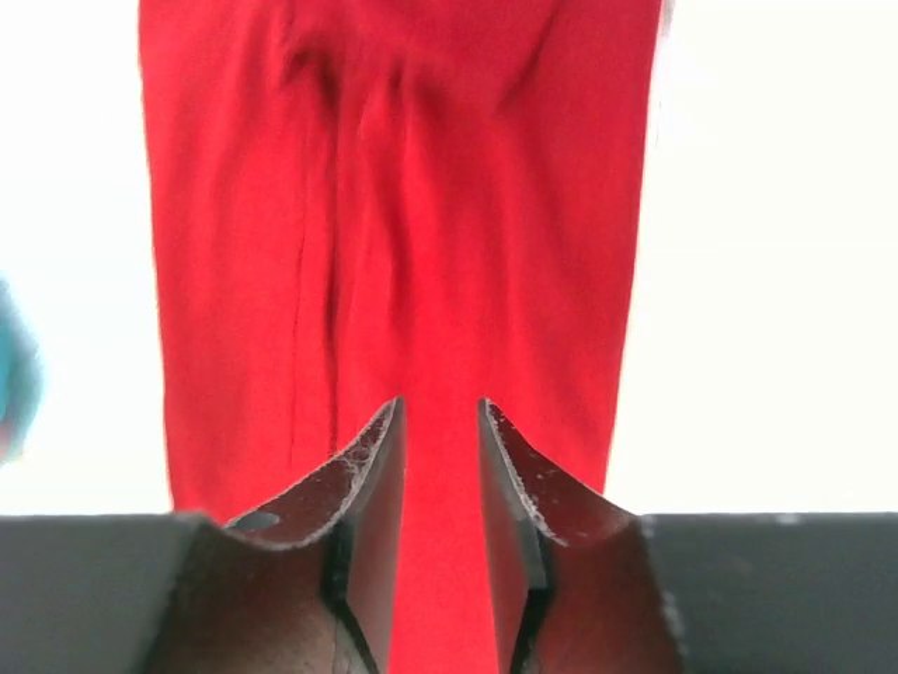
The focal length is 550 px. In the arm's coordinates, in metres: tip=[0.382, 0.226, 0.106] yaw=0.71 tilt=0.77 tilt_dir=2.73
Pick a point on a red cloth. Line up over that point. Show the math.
Red cloth: at (397, 181)
Spot straight below the gripper: (522, 351)
Gap right in the image ~ -0.055 m
Gap up in the image ~ 0.070 m
Image right, in the arm's axes = (cos(yaw), sin(yaw)) = (cos(0.71), sin(0.71)) = (0.758, 0.652)
Image up, in the arm's axes = (-sin(yaw), cos(yaw)) = (-0.652, 0.758)
Move = gap right * image right + gap up * image up = -0.055 * (0.758, 0.652) + 0.070 * (-0.652, 0.758) = (-0.087, 0.017) m
New position = tip + move = (0.382, 0.226) + (-0.087, 0.017) = (0.295, 0.243) m
Distance to move = sqrt((-0.087)**2 + 0.017**2) = 0.089 m
Lined up already (within 0.02 m)? 0.089 >= 0.02, so no
